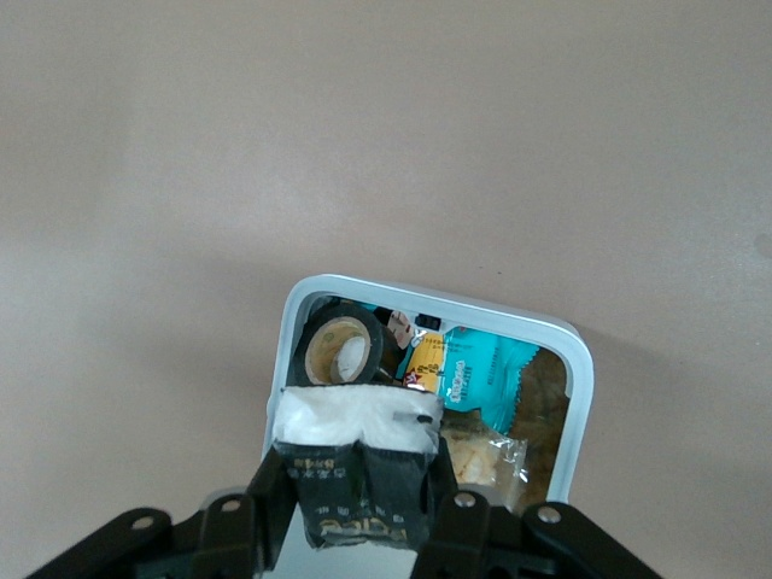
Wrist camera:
[request] How do I reposition the tool tip sideways and up or down so it's aimed at the teal wrapper at [478, 369], in cm?
[reply] Right 5.3 centimetres, up 1.6 centimetres
[request] Along the approach axis, how far is the teal wrapper at [478, 369] ahead of the jaws, in cm?
[reply] 5.8 centimetres
[request] State the distance between the gripper fingertips and the black packet at [361, 483]. In cm, please.
[reply] 2.6 centimetres
